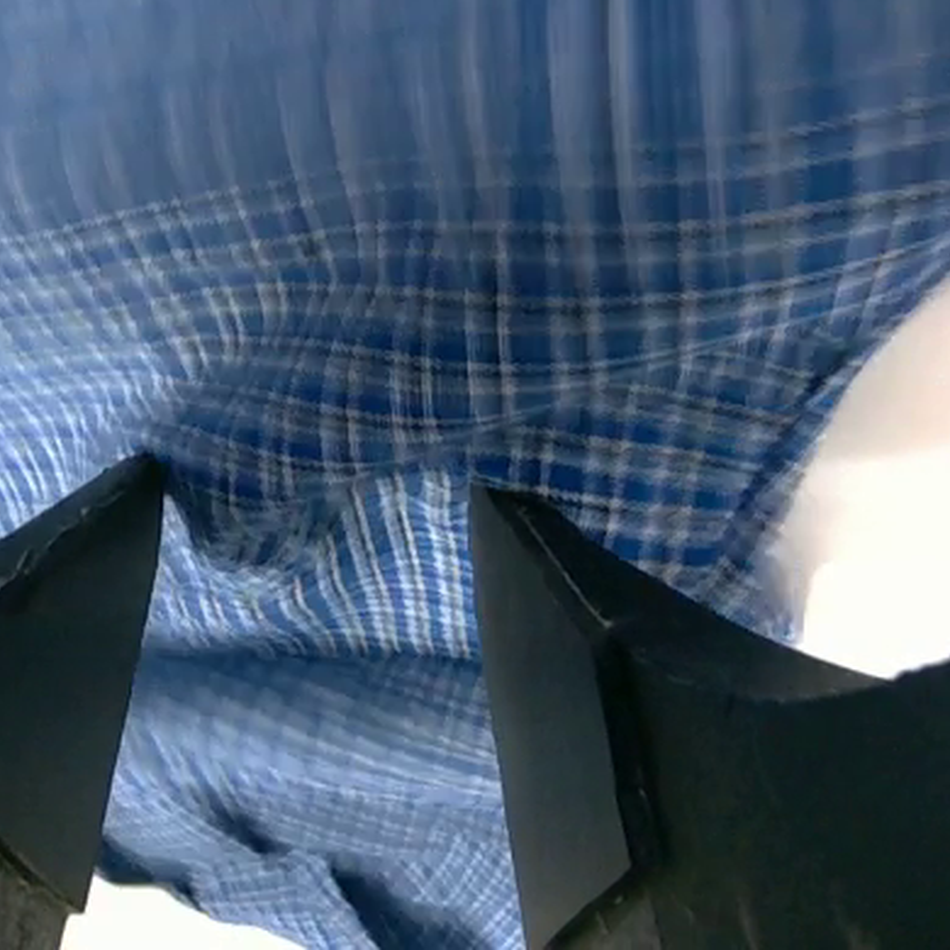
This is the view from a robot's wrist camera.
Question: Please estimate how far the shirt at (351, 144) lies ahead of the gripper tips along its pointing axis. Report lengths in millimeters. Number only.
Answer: 10

